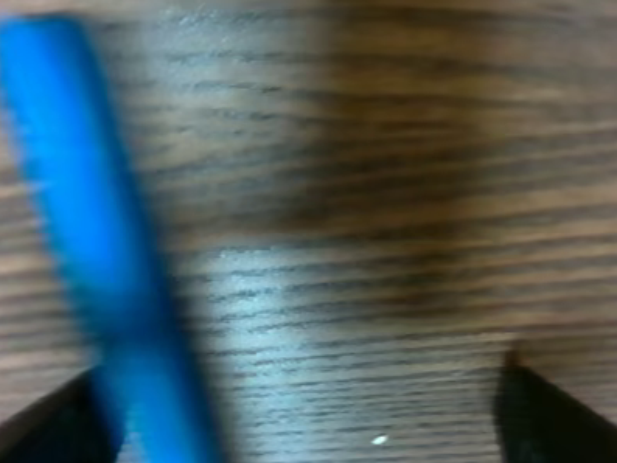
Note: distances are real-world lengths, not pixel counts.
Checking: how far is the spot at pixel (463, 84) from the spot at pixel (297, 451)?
3.1 inches
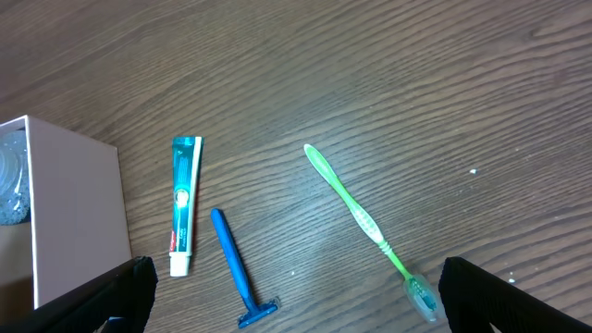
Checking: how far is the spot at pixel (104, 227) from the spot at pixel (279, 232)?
7.0 inches
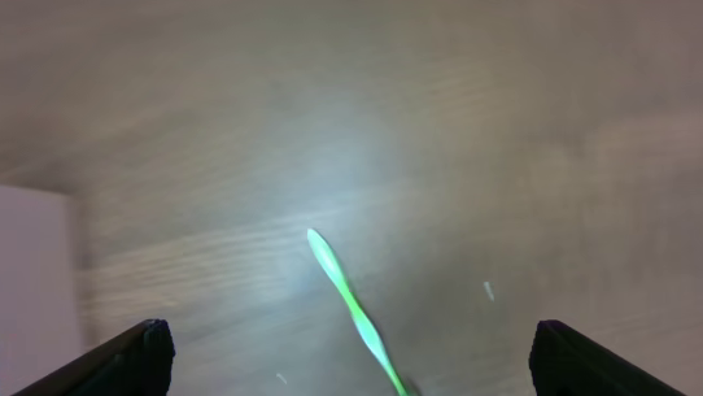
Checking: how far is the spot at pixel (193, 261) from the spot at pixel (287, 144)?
5.3 inches
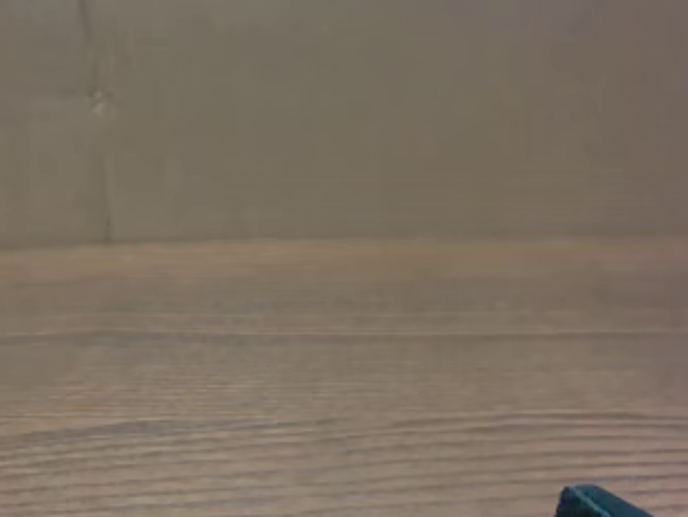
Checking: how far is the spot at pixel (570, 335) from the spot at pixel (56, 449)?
13.4 inches
